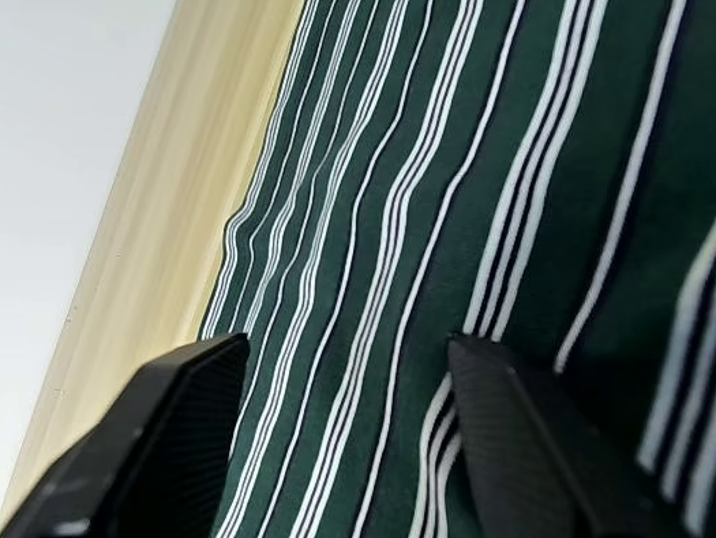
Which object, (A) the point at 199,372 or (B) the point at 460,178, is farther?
(B) the point at 460,178

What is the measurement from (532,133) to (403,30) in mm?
93

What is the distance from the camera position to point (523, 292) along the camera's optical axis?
98 mm

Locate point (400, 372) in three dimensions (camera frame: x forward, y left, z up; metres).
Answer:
(0.115, -0.012, -0.029)

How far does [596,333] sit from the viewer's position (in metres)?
0.09

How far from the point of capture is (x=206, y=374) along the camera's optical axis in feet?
0.24

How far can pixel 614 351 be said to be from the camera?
0.08 m

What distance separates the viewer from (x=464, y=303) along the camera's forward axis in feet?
0.35

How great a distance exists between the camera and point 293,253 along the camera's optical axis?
0.19 meters

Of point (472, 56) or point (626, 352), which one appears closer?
point (626, 352)

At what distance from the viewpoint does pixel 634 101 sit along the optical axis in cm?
9.3

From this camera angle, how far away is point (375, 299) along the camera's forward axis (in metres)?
0.13

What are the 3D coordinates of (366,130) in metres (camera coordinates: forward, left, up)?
(0.175, -0.003, 0.057)

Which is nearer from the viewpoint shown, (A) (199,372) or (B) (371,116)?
(A) (199,372)

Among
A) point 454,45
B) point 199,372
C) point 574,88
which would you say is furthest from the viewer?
point 454,45

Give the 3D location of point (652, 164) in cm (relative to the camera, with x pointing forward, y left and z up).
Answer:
(8.7, -5.9, 2.1)

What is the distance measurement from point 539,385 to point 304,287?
0.12 meters

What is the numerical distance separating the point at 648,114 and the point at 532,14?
0.05m

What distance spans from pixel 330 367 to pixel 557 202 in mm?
85

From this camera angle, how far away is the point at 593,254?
9.1 centimetres

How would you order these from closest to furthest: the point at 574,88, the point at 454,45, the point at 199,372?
the point at 199,372 < the point at 574,88 < the point at 454,45

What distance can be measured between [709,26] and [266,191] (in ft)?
0.68

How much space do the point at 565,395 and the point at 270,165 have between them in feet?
0.74
